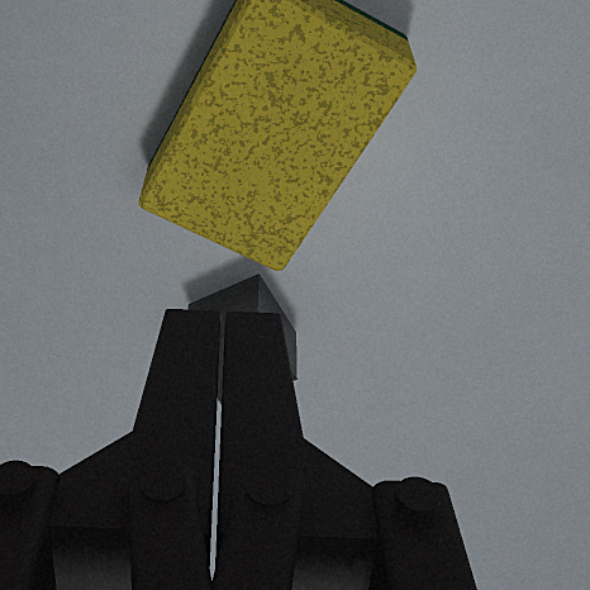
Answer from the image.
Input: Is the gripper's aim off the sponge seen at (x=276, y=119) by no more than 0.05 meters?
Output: nope
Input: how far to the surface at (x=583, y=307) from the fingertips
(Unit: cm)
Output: 37.0
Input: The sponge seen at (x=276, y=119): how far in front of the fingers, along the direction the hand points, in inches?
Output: 9.4
